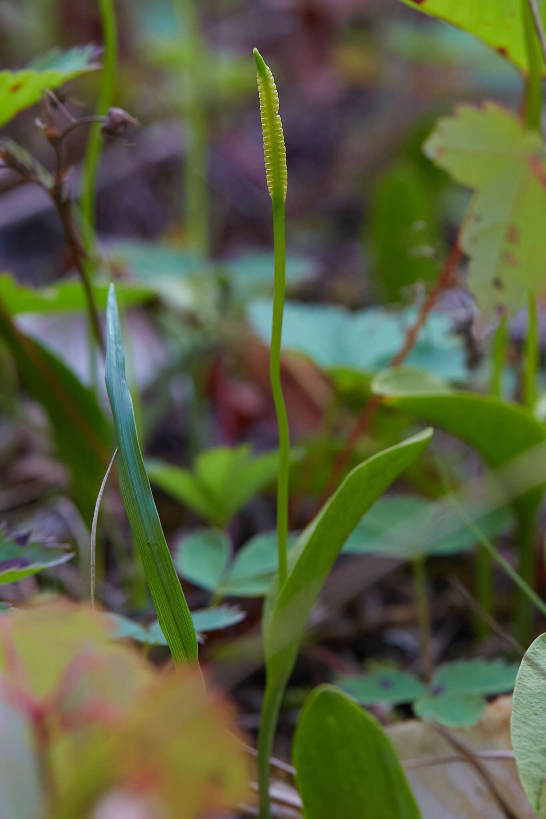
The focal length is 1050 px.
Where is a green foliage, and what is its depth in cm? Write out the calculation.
Position in the image: (144, 504)
Endpoints: (111, 287), (180, 661)
Size in the image = sqrt((180 - 111)**2 + (661 - 287)**2) = 380 px
Physical size ~ 8.1 cm
Depth = focal length * physical size / size in the image = 1050 * 8.1 / 380 = 22.4 cm
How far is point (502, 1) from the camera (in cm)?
29.4
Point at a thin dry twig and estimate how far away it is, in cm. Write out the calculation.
Position in the image: (94, 532)
Endpoints: (91, 605), (115, 448)
Size in the image = sqrt((115 - 91)**2 + (605 - 448)**2) = 159 px
Physical size ~ 3.4 cm
Depth = focal length * physical size / size in the image = 1050 * 3.4 / 159 = 22.5 cm
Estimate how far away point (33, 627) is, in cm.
17.0
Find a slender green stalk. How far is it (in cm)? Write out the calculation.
Position in the image: (278, 294)
Endpoints: (258, 52), (283, 585)
Size in the image = sqrt((283 - 258)**2 + (585 - 52)**2) = 534 px
Physical size ~ 11.1 cm
Depth = focal length * physical size / size in the image = 1050 * 11.1 / 534 = 21.8 cm
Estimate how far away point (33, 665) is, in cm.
16.8
